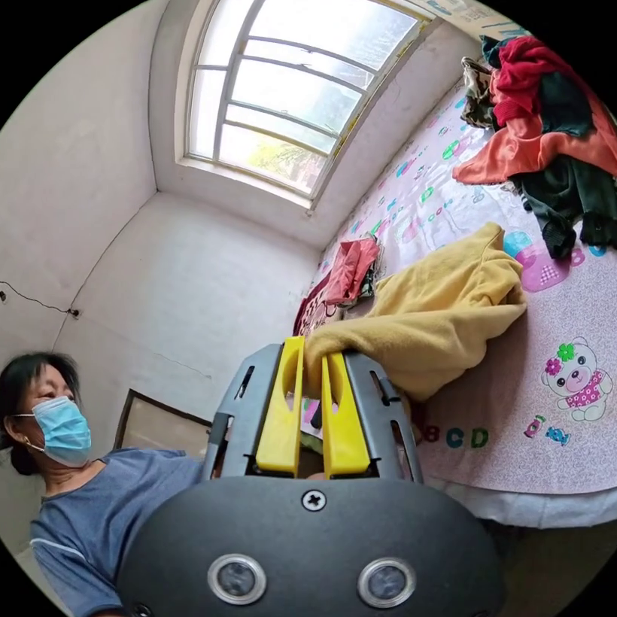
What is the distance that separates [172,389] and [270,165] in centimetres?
338.6

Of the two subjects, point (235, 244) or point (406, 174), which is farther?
point (235, 244)

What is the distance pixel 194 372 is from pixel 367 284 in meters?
2.228

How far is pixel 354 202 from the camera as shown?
2.788 metres

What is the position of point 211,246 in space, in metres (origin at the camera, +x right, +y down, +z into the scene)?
(-1.489, -0.985, 3.010)

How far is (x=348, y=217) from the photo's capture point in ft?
9.866

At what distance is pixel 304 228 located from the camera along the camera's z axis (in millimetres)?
3431

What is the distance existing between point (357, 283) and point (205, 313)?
2.151 m

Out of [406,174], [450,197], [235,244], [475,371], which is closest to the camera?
[475,371]

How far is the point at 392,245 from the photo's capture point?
1.270m

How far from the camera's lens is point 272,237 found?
349.2cm

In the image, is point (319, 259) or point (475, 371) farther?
point (319, 259)

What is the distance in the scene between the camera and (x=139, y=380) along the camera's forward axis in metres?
1.973

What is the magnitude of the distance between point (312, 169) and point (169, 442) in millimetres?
4102

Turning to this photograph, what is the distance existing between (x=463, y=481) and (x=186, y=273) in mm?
3319

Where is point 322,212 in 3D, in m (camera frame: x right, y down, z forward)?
(0.209, -1.474, 3.087)

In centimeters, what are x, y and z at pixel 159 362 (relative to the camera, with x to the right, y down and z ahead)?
(-184.4, 60.6, 215.1)

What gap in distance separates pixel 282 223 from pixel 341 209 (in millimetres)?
1045

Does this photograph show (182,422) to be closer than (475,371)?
No

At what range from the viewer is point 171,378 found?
7.019 ft

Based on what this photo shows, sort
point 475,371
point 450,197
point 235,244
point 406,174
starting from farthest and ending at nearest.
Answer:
point 235,244 → point 406,174 → point 450,197 → point 475,371

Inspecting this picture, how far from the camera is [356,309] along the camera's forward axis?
1.374 m

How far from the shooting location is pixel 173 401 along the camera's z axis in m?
2.044
